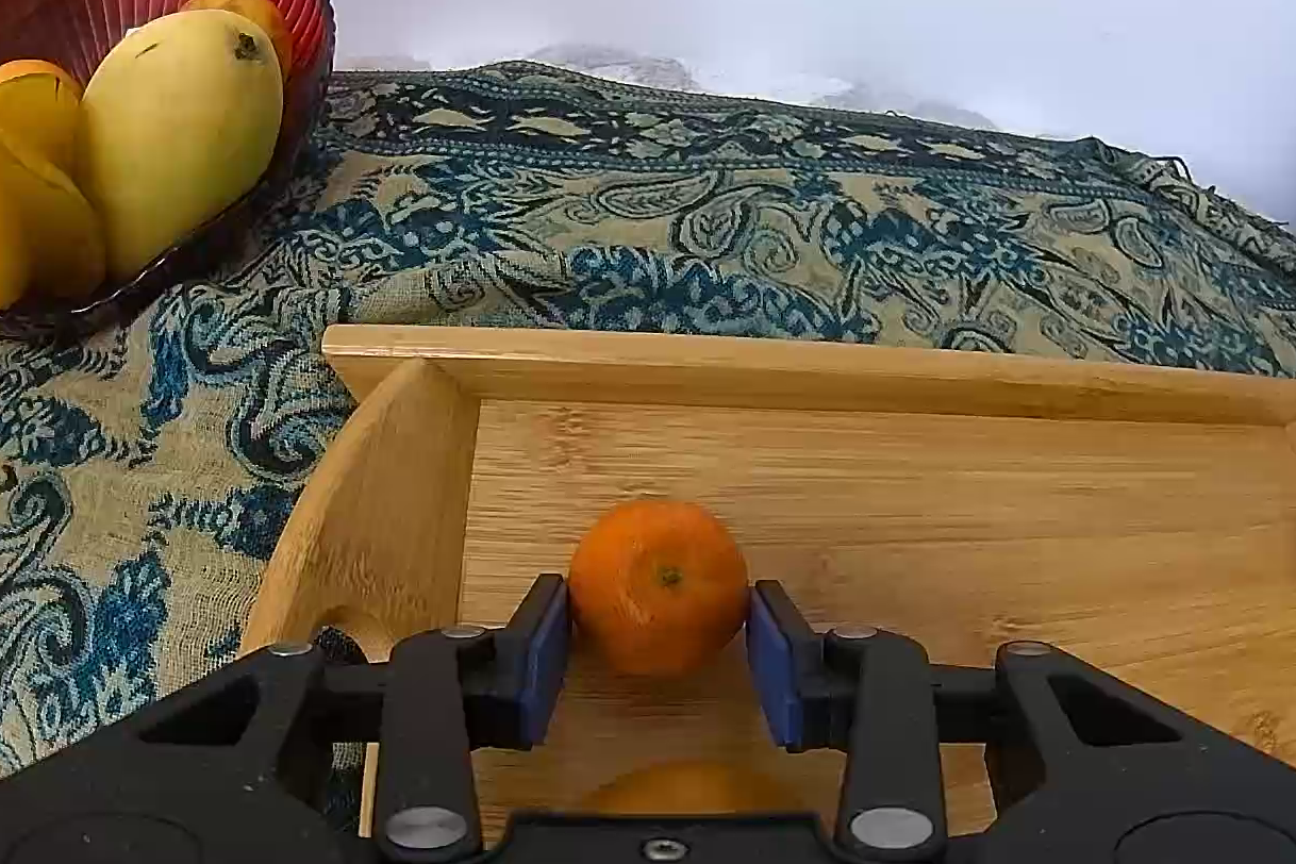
For the mango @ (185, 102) to reach the big orange @ (658, 582), which depth direction relative to the camera is needed: farther or closer? Return JSON.
=> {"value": "closer"}
With the big orange @ (658, 582) as the goal, is the required motion of the mango to the left or to the right in the image? Return JSON.
=> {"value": "right"}
To put the paisley cloth @ (49, 530) where the big orange @ (658, 582) is, should it go right or left in the photo? Return JSON.
=> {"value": "right"}
Horizontally in the image, is the wooden tray @ (1148, 520) on the left or the right of the big orange @ (658, 582)? Return JSON.
=> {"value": "right"}
